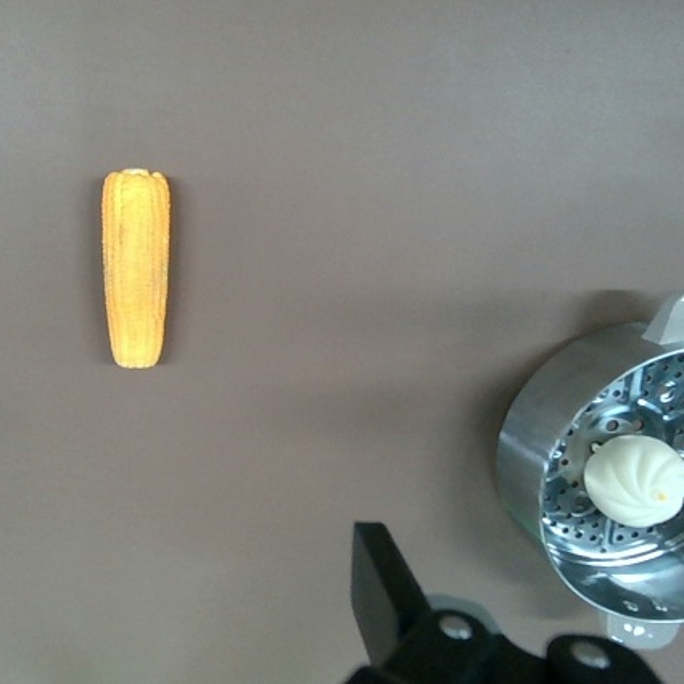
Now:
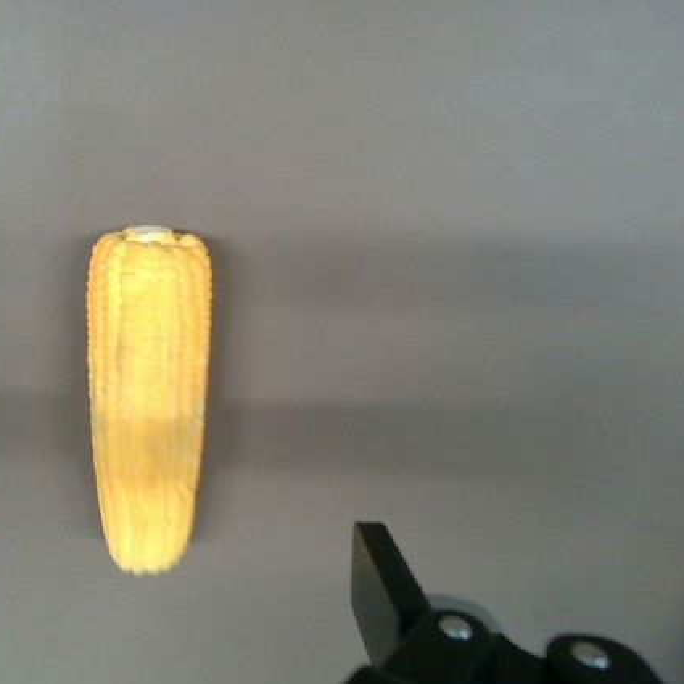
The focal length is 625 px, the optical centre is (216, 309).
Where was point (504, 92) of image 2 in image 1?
[324, 95]
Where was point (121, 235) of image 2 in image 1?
[120, 172]
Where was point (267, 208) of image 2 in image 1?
[200, 160]
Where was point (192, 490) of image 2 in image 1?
[161, 317]
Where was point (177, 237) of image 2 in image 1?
[150, 173]
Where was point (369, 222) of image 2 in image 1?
[256, 167]
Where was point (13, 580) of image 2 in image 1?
[55, 391]
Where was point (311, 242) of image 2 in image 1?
[224, 178]
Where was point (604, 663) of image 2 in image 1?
on the gripper
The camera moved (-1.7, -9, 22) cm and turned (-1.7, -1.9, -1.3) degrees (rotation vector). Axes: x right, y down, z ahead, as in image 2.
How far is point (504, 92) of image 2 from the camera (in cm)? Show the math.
Match in image 1: (324, 95)
Lens distortion: small
Corrected for the turn = (324, 95) rotated by (1.7, 1.9, 1.3) degrees = (352, 75)
Shift in x = 352 - 504 = -152 px
Pixels from centre = 352 - 216 = 136 px
Depth = (focal length * move right - pixels from centre * move ahead) / shift = (625 * (-1.7) - 136 * 22) / (-152) = (-1062.5 - 2992) / (-152) = -4054.5 / (-152) = 26.7 cm
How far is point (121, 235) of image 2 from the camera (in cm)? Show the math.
Match in image 1: (120, 172)
Lens distortion: small
Corrected for the turn = (120, 172) rotated by (1.7, 1.9, 1.3) degrees = (144, 151)
Shift in y = 151 - 235 = -84 px
Pixels from centre = 151 - 309 = -158 px
Depth = (focal length * move down - pixels from centre * move ahead) / shift = (625 * (-9) - (-158) * 22) / (-84) = (-5625 - (-3476)) / (-84) = -2149 / (-84) = 25.6 cm
